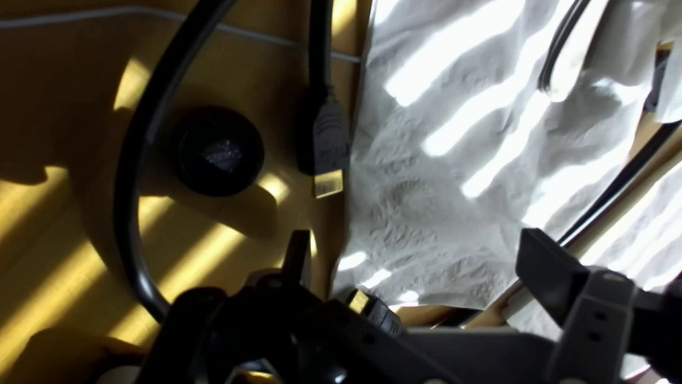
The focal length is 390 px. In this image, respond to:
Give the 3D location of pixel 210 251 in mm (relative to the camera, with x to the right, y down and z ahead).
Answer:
(-53, 23, 156)

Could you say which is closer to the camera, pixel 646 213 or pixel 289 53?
pixel 289 53

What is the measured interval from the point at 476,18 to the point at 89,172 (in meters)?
0.151

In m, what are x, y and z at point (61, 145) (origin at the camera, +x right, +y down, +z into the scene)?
(-0.089, -0.015, 0.123)

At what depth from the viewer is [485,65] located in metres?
0.162

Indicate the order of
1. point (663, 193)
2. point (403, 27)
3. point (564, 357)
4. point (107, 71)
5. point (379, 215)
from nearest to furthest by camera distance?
point (564, 357), point (107, 71), point (403, 27), point (379, 215), point (663, 193)

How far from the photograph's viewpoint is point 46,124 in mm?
120

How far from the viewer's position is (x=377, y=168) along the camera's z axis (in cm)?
16.4

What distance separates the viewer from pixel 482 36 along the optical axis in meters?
0.157

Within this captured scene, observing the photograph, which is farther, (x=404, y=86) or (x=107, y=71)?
(x=404, y=86)

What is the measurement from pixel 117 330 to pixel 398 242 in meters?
0.120

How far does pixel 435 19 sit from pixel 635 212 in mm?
185

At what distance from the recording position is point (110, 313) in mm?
151

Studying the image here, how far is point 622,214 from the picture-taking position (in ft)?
0.771

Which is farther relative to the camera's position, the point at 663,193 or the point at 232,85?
the point at 663,193

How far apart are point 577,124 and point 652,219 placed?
0.109 m

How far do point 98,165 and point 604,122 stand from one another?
21.8cm

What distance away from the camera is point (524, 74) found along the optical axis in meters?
0.172

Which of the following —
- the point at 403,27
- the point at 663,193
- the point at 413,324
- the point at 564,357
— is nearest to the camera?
the point at 564,357

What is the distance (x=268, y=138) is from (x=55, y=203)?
0.073 m

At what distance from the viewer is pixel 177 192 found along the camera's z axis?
14.2cm

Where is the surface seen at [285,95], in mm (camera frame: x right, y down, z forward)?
(-21, -36, 142)

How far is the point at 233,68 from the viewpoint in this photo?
0.133m
